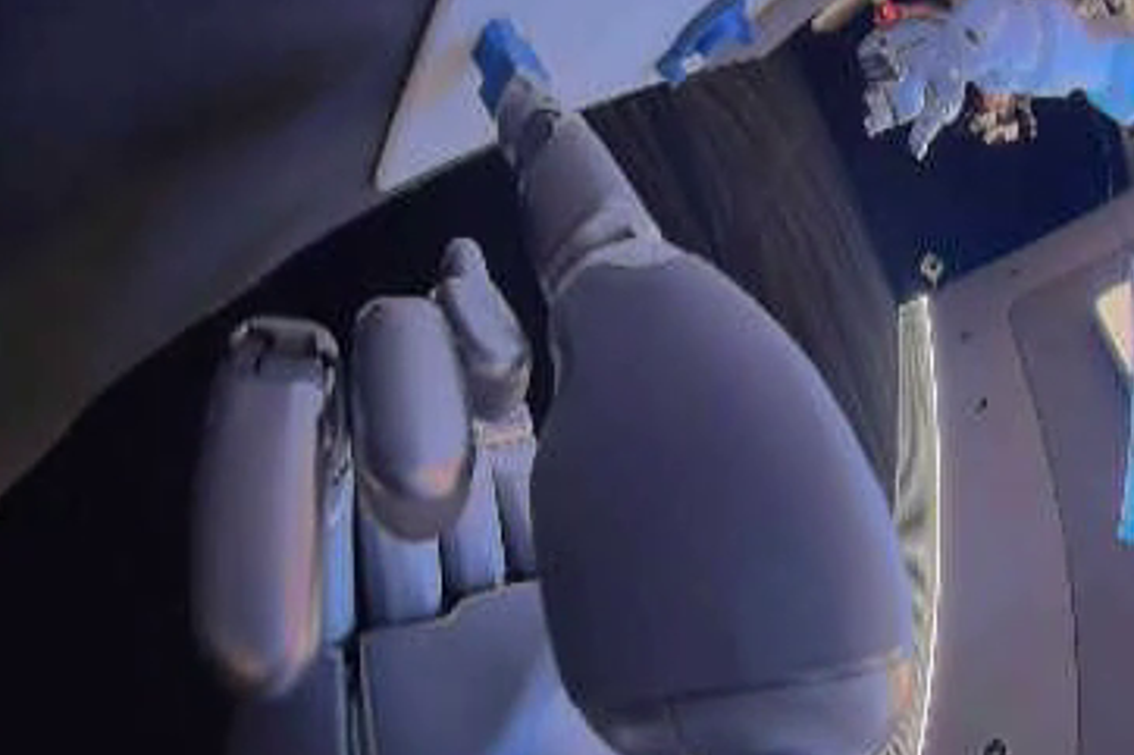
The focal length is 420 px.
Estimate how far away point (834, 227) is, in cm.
182.3
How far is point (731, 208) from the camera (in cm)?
118.8
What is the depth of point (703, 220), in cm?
107.0
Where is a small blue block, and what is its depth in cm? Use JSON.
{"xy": [499, 51], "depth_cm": 12.9}
